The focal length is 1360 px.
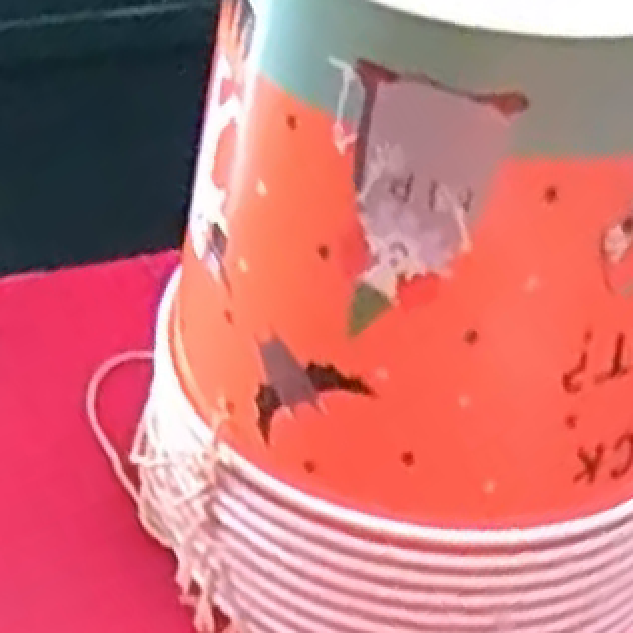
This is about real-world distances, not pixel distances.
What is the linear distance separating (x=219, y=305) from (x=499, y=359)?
79 millimetres

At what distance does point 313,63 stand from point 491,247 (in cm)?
5.7

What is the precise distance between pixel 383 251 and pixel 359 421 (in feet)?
0.158

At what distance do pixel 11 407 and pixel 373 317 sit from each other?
19.9 centimetres

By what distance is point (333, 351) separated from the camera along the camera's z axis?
33.5 centimetres

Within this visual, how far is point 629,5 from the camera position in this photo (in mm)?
325

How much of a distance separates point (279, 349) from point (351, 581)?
0.075 meters

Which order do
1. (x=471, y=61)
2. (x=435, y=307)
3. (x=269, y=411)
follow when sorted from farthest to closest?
(x=269, y=411), (x=435, y=307), (x=471, y=61)

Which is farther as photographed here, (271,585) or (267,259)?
(271,585)

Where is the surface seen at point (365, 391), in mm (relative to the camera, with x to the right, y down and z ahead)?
(12, 18, 336)

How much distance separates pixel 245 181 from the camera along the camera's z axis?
34.0cm

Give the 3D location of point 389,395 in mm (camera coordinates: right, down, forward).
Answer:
(18, 19, 333)

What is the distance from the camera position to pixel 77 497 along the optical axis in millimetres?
439

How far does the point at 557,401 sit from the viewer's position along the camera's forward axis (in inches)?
13.20

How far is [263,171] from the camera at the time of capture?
13.01 inches

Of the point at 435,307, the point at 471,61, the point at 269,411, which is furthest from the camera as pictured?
the point at 269,411

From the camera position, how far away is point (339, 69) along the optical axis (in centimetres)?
30.1

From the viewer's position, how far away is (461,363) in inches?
12.83

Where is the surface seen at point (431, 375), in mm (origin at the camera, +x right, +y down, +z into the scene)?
(27, 14, 328)

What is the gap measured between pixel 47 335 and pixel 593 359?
0.245m

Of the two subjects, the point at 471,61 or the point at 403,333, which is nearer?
the point at 471,61

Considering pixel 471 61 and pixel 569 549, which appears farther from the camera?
pixel 569 549

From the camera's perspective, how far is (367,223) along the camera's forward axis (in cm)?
31.5
